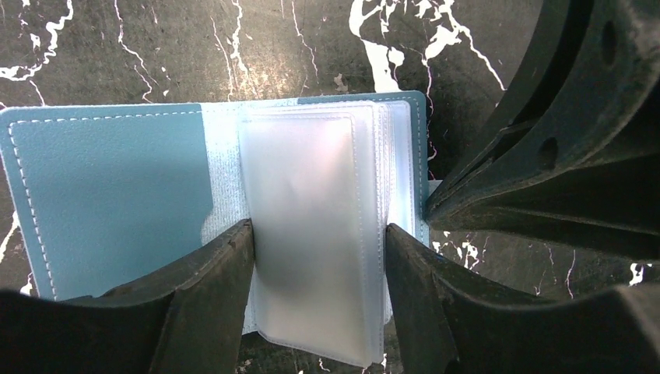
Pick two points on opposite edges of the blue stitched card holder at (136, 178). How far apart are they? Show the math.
Real size ≈ 16.0 cm
Edge pixels: (26, 243), (425, 227)
Size in the image = √((425 − 26)² + (243 − 227)²) = 399 px
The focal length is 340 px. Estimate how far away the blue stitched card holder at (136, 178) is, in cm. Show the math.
Depth = focal length × real size / size in the image = 340 × 16.0 / 399 = 13.6 cm
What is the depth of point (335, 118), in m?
0.125
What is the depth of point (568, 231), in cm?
12.3
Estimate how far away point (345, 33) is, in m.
0.146
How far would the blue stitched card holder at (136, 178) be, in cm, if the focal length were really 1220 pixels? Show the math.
Depth = focal length × real size / size in the image = 1220 × 16.0 / 399 = 48.9 cm
